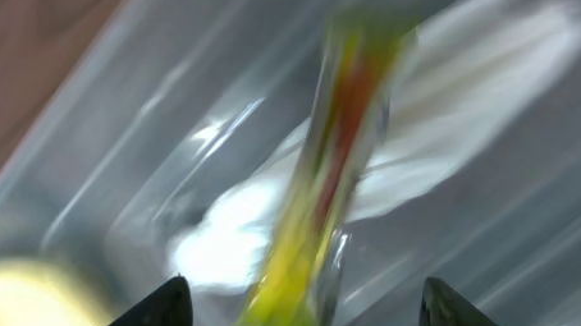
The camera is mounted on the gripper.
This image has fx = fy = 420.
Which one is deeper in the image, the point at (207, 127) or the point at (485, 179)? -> The point at (207, 127)
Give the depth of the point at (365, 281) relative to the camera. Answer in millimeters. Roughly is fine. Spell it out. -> One hundred ninety millimetres
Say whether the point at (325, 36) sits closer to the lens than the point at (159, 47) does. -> Yes
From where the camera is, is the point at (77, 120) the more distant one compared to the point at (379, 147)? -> Yes
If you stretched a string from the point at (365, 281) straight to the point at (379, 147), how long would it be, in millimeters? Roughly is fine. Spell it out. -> Sixty-two millimetres
